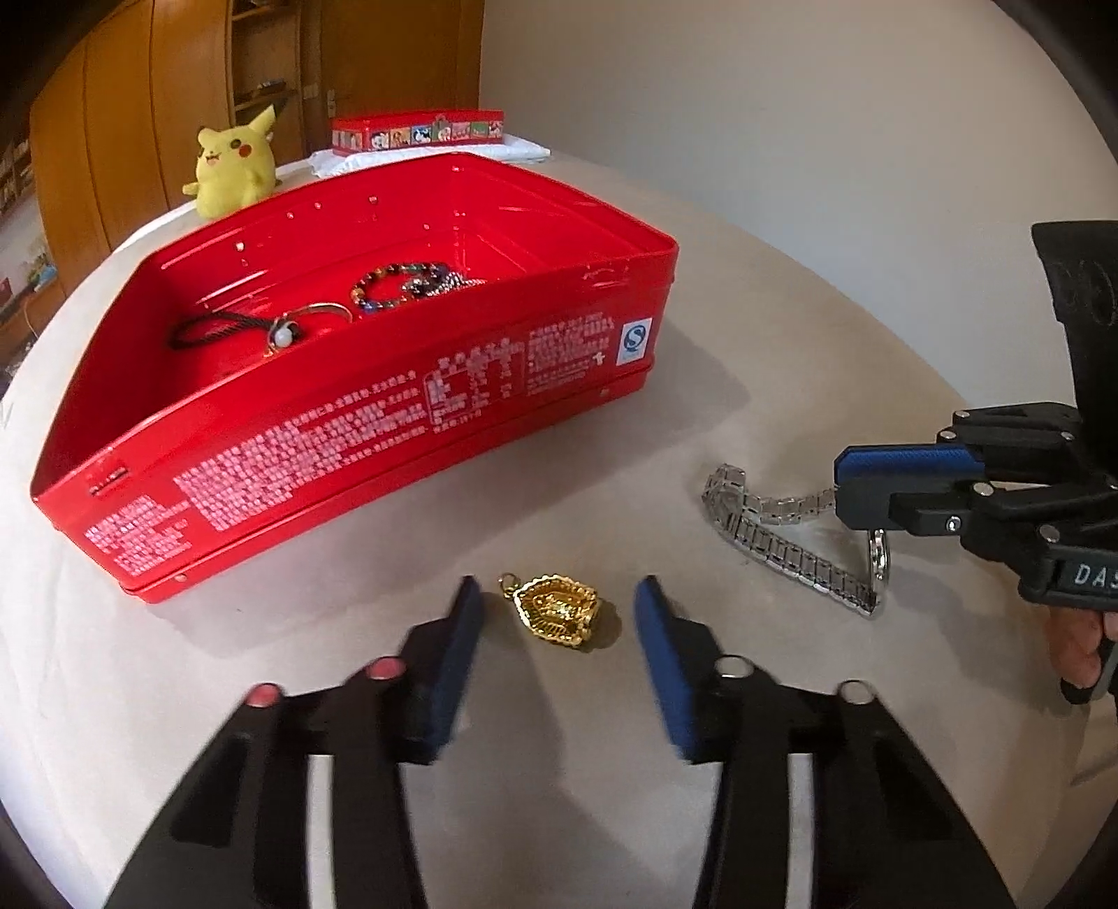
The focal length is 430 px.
Q1. How far away does the red picture tin at (355, 414) sit from the point where this was shot?
A1. 0.111 metres

Q2. Width across the small gold pendant at (557, 607), please.
A2. 0.018 metres

Q3. Could you check which is nearer to the camera, the small gold pendant at (557, 607) or the small red patterned box at (417, 127)?
A3. The small gold pendant

